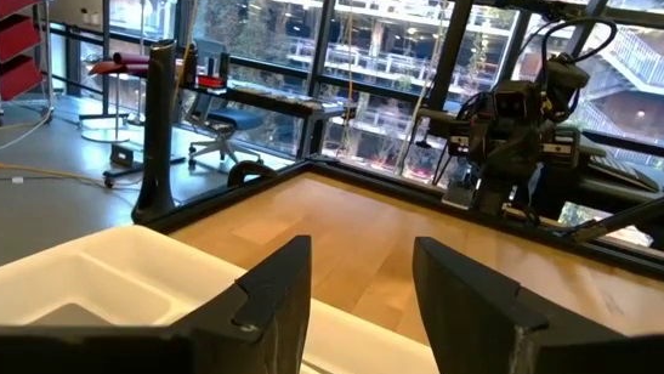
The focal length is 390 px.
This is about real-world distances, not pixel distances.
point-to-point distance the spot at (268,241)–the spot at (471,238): 35 cm
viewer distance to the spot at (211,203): 56 cm
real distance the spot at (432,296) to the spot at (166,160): 239 cm
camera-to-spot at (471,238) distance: 66 cm
